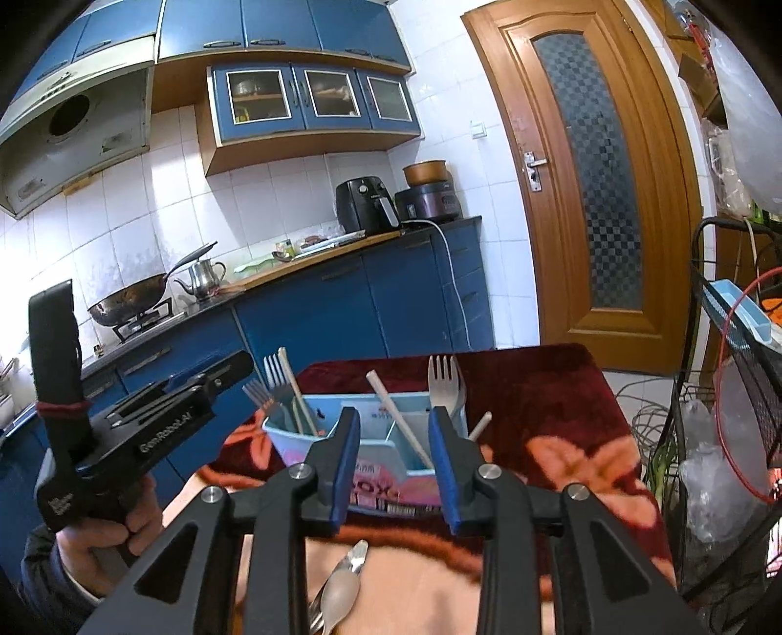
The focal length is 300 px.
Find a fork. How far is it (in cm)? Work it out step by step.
Position in the image: (444, 375)
Edge pixels: (428, 385), (459, 385)
Size in the image = 459 − 428 = 31 px
Real size ≈ 2.6 cm
Depth = focal length × real size / size in the image = 300 × 2.6 / 31 = 25.2 cm
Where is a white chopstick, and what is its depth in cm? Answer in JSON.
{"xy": [373, 378], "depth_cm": 27.0}
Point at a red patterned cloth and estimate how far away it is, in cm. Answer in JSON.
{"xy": [557, 428], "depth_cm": 29.8}
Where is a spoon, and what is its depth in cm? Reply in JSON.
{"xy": [343, 585], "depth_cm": 18.6}
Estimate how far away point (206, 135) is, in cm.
80.0
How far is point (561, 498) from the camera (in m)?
0.066
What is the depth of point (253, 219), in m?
1.167
